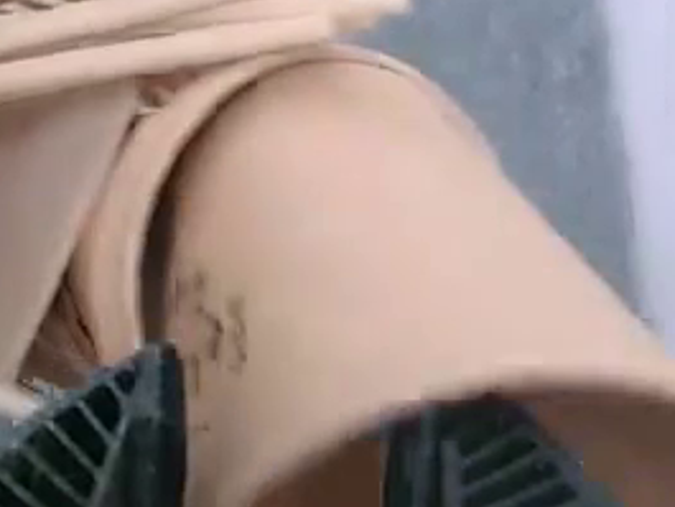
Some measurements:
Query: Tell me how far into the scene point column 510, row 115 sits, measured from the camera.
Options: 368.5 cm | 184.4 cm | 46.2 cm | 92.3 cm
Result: 46.2 cm
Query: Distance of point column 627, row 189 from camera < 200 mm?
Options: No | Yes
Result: No
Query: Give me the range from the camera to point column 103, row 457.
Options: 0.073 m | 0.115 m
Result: 0.115 m
